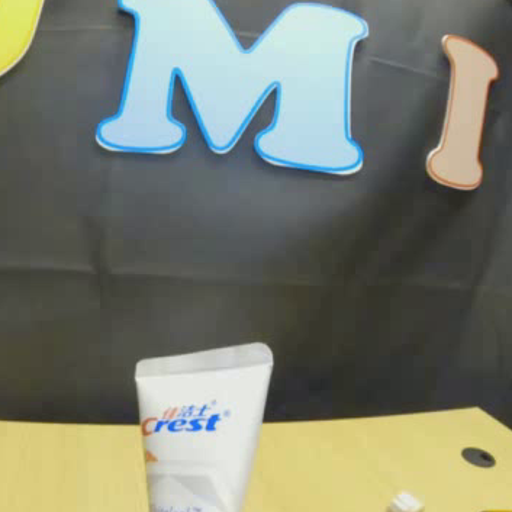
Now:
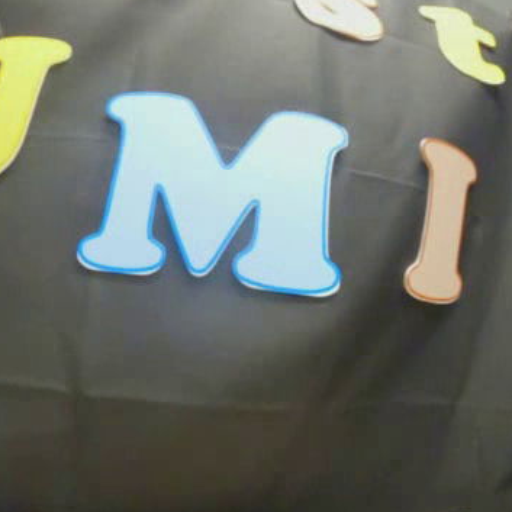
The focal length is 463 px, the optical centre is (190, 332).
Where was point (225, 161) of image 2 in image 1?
[244, 47]
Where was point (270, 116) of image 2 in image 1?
[288, 7]
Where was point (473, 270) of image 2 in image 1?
[494, 162]
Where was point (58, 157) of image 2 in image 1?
[71, 49]
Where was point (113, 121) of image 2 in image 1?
[126, 13]
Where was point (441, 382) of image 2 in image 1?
[461, 269]
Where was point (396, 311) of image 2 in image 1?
[418, 194]
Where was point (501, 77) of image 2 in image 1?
out of view
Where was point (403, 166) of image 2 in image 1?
[425, 58]
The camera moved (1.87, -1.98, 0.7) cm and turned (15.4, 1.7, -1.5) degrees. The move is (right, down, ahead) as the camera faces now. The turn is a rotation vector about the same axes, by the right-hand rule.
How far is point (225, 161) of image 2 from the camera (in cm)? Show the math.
Match in image 1: (244, 47)
Lens distortion: too large to triangulate
Depth ≈ 72.4 cm
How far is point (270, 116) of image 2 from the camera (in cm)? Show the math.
Match in image 1: (288, 7)
Lens distortion: too large to triangulate
Depth ≈ 73.1 cm
